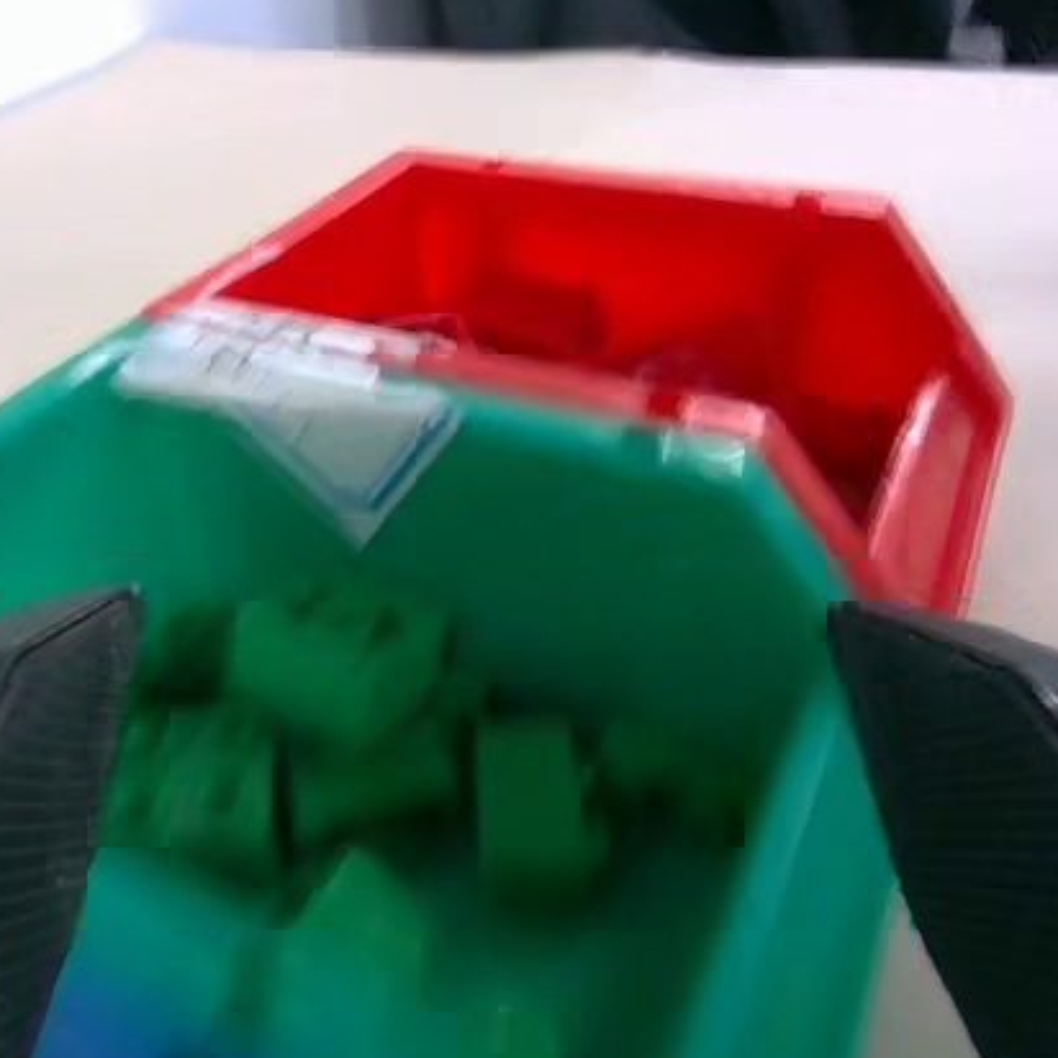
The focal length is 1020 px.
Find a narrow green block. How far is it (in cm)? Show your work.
Pixel: (345, 792)
Edge pixels: (291, 804), (452, 760)
Apparent size = √((452 - 291)² + (804 - 760)²) = 167 px
True size ≈ 3.2 cm
Depth = focal length × true size / apparent size = 1020 × 3.2 / 167 = 19.5 cm
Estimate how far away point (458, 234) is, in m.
0.305
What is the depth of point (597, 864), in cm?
18.0
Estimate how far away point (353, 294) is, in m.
0.290
